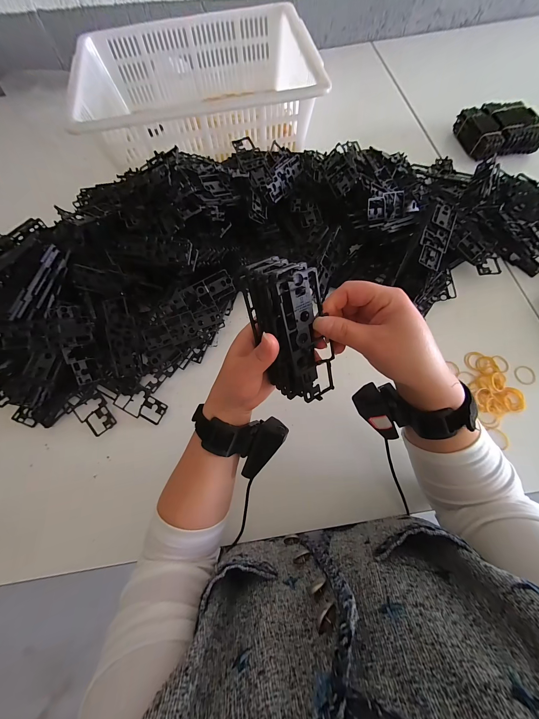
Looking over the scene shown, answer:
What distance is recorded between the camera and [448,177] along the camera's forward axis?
523 millimetres

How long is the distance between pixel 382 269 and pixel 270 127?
505mm

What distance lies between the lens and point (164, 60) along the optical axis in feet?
2.098

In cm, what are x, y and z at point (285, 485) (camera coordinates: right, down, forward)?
(2.5, 19.7, 39.4)

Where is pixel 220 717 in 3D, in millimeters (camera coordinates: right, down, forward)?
(-28, 209, 147)

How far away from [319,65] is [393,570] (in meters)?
0.791

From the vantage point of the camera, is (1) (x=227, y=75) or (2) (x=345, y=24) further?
(2) (x=345, y=24)

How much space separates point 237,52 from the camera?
2.096 feet

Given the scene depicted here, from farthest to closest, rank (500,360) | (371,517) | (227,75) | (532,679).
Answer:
(227,75) → (500,360) → (371,517) → (532,679)

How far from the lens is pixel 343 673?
14.6 centimetres

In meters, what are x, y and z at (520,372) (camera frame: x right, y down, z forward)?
(0.397, 0.020, 0.397)

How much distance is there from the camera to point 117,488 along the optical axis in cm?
41.2

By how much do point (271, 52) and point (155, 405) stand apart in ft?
2.981

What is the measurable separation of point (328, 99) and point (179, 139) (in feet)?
1.501

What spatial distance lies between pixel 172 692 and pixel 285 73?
109.3 cm

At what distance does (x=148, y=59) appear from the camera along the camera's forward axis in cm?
63.3

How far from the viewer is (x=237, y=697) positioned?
0.497 ft

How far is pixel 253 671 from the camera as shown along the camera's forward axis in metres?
0.161

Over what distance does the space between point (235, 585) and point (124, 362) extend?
0.329 metres

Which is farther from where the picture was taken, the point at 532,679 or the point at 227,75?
the point at 227,75

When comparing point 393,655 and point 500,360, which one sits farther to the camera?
point 500,360

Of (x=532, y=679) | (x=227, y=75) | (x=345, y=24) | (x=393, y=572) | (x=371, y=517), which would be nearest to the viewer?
(x=532, y=679)

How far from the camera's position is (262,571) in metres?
0.234
